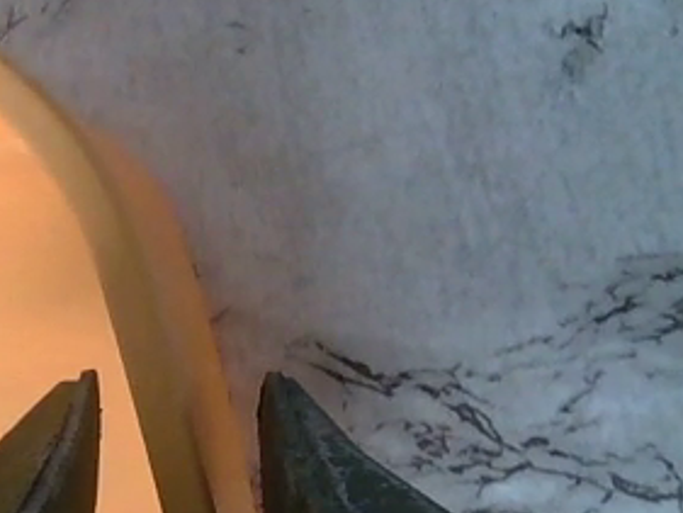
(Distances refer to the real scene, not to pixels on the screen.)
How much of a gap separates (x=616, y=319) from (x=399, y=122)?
0.050m

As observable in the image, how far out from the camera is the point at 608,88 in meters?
0.169

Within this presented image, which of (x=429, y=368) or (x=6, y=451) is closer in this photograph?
(x=6, y=451)

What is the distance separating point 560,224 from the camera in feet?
0.562

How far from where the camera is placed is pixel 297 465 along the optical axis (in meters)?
0.105

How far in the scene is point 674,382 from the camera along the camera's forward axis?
0.171m

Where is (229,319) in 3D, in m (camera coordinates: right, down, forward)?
(-0.021, 0.012, 0.180)

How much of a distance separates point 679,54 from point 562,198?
29mm

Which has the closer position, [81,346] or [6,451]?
[6,451]

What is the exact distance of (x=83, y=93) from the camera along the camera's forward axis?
0.593 feet

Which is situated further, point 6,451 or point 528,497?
point 528,497

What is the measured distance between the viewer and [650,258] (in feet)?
0.557

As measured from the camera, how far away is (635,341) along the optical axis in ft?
0.561

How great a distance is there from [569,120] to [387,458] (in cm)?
6.8

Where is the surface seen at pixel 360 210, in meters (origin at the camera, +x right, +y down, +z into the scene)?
(0.003, -0.008, 0.176)

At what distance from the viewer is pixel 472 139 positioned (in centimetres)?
17.2

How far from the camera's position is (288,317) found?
17.9 centimetres

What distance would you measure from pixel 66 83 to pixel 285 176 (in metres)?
0.047

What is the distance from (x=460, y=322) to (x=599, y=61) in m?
0.050

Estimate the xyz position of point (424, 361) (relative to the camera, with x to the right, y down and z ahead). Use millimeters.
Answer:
(14, 19, 176)
